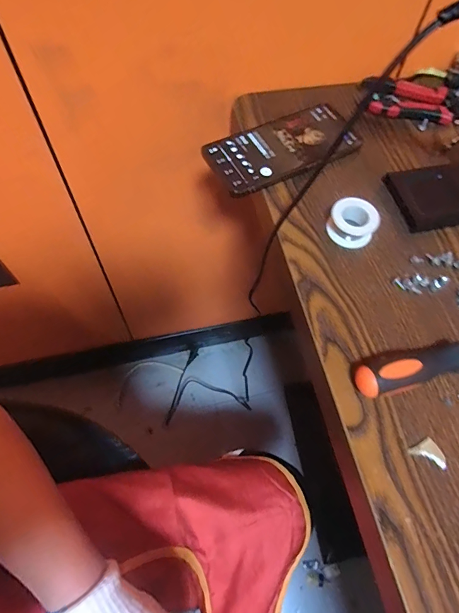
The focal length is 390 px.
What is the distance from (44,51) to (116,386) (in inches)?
31.48

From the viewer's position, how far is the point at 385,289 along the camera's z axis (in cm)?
35.1

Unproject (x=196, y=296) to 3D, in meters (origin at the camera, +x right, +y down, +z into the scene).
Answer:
(-0.076, -0.023, 0.899)

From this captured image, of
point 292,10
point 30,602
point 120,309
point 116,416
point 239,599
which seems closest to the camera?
point 30,602

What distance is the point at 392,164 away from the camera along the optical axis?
1.373ft

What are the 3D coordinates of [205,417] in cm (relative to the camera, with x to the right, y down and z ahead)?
(-6.3, 28.8, 101.5)

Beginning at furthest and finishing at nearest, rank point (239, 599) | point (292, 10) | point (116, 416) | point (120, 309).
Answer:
point (116, 416) > point (120, 309) > point (239, 599) > point (292, 10)

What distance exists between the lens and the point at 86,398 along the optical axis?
100.8 centimetres

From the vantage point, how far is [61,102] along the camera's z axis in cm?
46.1

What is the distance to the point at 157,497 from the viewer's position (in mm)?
466

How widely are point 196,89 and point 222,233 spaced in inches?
10.83

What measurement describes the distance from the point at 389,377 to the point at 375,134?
0.938ft

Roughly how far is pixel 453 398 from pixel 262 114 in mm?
366

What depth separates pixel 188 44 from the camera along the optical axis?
41.6 cm

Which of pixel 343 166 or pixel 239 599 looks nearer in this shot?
pixel 343 166

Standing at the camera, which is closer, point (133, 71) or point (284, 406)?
point (133, 71)

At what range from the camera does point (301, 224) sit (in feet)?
1.241

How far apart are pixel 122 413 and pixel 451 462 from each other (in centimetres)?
85.3

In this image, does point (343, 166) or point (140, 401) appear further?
point (140, 401)

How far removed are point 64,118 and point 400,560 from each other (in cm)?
55.6

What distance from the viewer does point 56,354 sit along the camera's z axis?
37.75 inches

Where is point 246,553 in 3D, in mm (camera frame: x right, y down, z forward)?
(21, 301, 477)

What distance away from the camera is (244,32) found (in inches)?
16.38
